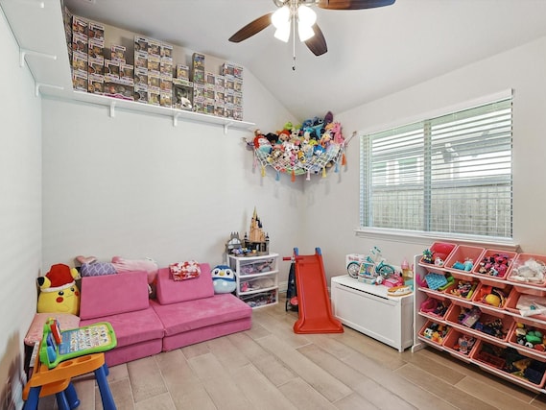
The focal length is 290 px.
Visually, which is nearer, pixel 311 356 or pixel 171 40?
pixel 311 356

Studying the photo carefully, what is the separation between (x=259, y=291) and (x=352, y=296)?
121cm

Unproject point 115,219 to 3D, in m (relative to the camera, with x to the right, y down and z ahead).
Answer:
(-1.66, 0.15, 3.15)

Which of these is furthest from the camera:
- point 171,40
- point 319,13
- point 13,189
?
point 171,40

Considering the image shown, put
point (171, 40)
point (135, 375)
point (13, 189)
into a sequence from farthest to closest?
point (171, 40), point (135, 375), point (13, 189)

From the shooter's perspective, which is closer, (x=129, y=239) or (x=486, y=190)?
(x=486, y=190)

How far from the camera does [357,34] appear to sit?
278 centimetres

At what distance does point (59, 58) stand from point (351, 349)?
10.8 ft

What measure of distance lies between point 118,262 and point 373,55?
3.33 meters

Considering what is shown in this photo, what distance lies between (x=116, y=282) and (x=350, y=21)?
11.0 feet

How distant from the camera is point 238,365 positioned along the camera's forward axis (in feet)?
7.89

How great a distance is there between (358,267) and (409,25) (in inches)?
92.7

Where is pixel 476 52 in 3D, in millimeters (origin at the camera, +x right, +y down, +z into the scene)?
(1716, -1285, 2397)

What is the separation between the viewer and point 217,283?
11.2 ft

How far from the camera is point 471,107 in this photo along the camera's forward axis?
8.27ft

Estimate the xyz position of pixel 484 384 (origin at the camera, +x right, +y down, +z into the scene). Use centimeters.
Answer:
(153, 130, 206)

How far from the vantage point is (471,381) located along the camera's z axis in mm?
2097

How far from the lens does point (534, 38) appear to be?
2.13m

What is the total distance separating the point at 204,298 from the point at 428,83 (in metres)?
3.24

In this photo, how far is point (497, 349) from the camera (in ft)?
7.24

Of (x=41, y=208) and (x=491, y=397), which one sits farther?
(x=41, y=208)

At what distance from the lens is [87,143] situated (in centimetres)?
302

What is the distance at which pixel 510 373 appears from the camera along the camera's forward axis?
199cm
